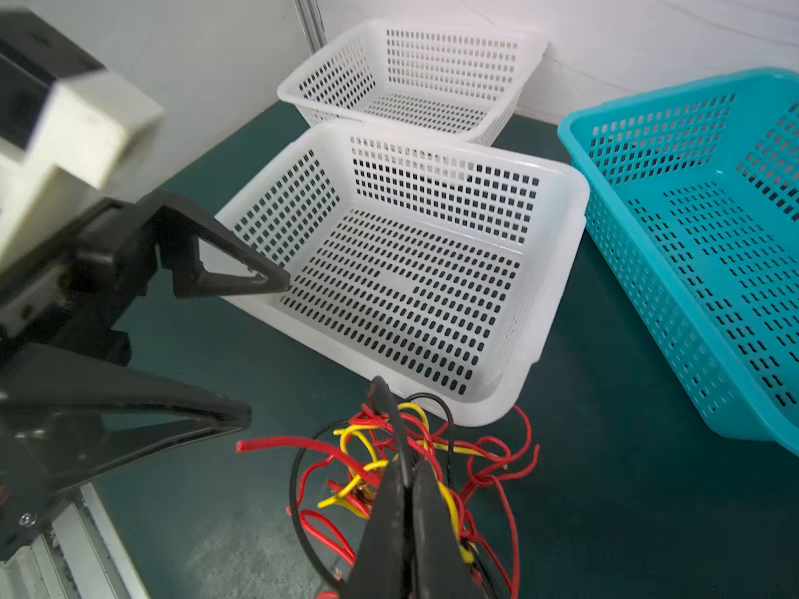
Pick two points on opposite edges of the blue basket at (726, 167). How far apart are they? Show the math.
Actual span: about 35.8 cm
Opposite edges: (714, 78), (714, 431)
Span in the image = 431 - 78 = 353 px
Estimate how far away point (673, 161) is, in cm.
43.5
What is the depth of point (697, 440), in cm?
29.4
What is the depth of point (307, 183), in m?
0.444
